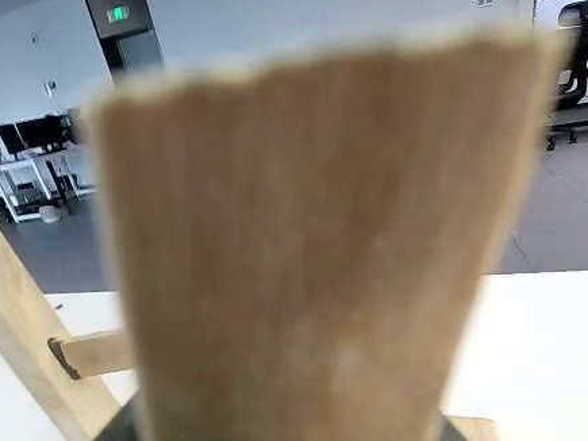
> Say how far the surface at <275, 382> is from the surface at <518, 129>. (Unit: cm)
About 3.6 centimeters.
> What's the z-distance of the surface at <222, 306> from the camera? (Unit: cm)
About 4.4 centimeters.
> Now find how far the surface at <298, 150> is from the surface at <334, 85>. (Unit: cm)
About 0.6 centimeters.
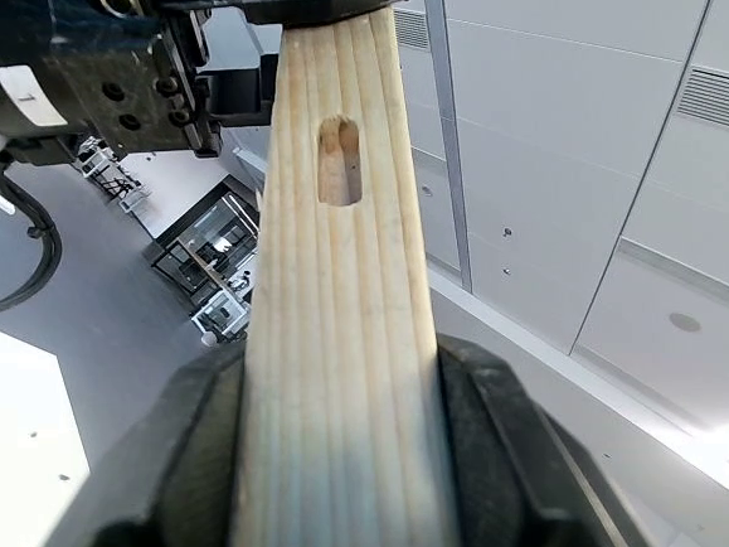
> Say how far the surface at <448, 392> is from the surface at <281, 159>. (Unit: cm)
About 7.8 centimeters.
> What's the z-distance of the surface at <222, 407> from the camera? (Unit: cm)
About 7.0 centimeters.
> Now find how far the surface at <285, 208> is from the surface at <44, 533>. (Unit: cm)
About 54.5 centimeters.
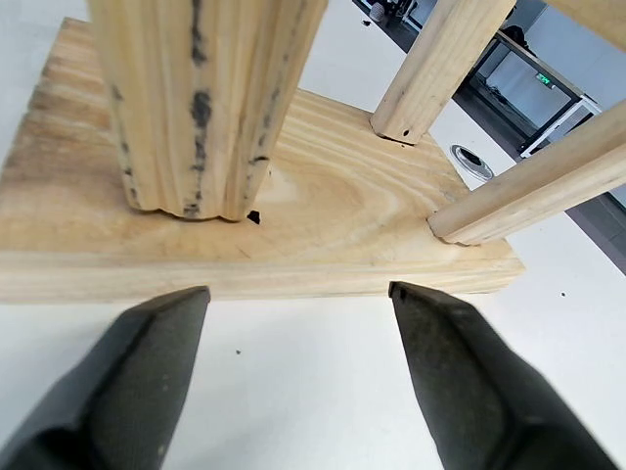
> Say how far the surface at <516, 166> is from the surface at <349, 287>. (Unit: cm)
About 10.3 centimeters.
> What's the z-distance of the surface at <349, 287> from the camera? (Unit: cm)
About 14.5 centimeters.
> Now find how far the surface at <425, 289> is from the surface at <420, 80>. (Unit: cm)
About 17.5 centimeters.
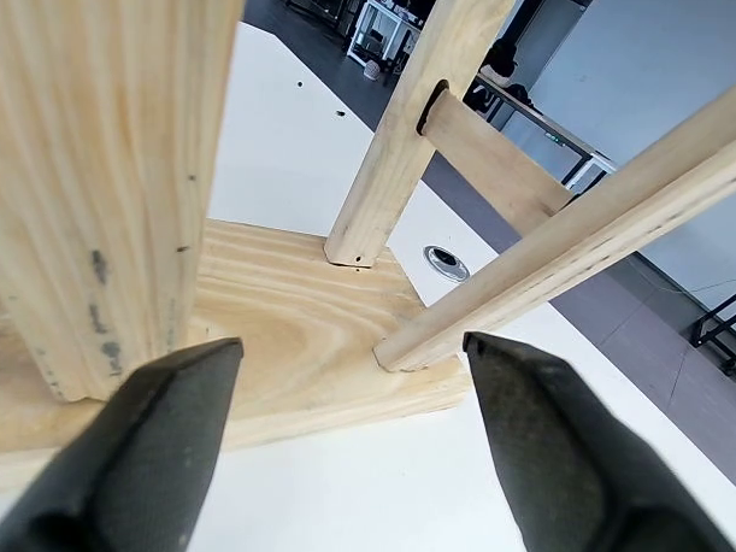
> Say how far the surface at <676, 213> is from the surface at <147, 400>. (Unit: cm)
About 14.1 centimeters.
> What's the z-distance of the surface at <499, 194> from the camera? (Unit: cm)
About 16.2 centimeters.
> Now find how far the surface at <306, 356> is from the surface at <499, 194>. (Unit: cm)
About 12.2 centimeters.
